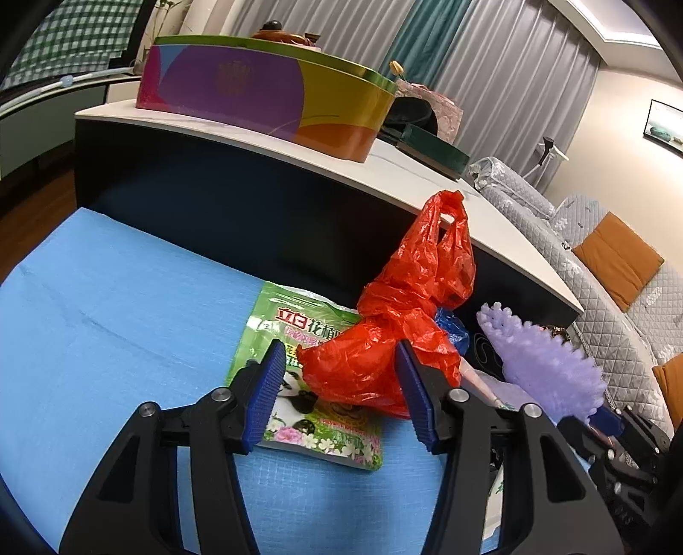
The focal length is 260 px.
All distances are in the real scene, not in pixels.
Straight-line distance, pixel (558, 301) to pixel (249, 317): 28.2 centimeters.
The distance from the camera to pixel (272, 180) minus the distance to pixel (391, 479) comes out to 4.0 centimeters.
Along the camera's viewing axis, pixel (249, 317) is 16.8 centimeters out.
